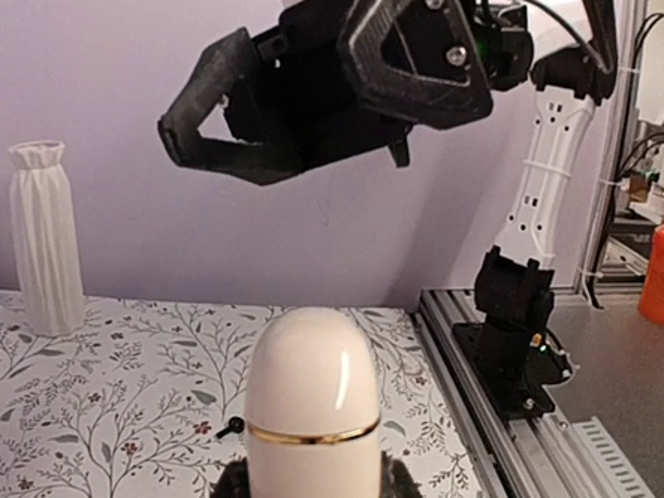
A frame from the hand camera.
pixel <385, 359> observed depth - 61.1 cm
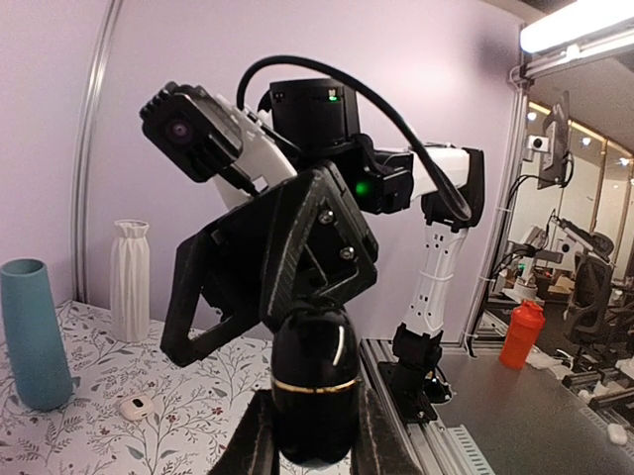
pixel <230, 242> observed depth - 19.0 cm
